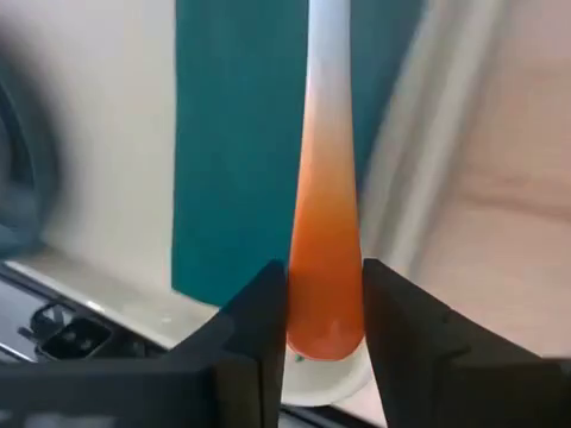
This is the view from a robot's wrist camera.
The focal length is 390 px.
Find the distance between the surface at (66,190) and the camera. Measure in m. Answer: 0.315
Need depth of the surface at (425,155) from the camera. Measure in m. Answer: 0.179
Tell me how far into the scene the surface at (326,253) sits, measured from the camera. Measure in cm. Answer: 9.8
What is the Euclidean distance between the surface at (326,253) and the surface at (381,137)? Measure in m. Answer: 0.106
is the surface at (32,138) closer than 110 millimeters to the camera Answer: no
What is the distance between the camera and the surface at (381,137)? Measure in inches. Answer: 7.3
